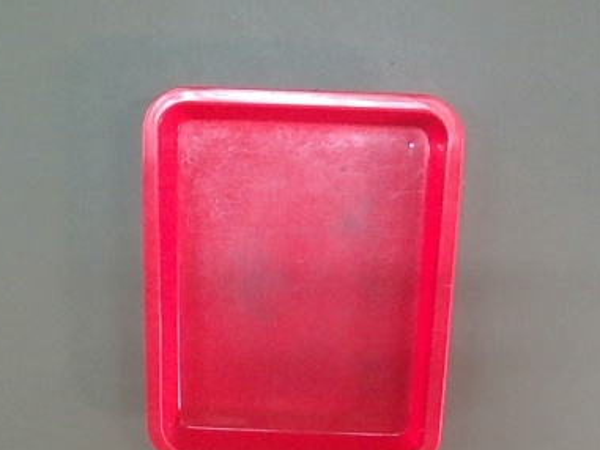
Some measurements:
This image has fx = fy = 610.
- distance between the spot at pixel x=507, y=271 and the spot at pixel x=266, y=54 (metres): 0.285
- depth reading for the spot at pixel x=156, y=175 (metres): 0.521
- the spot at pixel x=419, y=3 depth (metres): 0.525
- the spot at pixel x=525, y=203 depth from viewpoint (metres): 0.539
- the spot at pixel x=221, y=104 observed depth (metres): 0.518
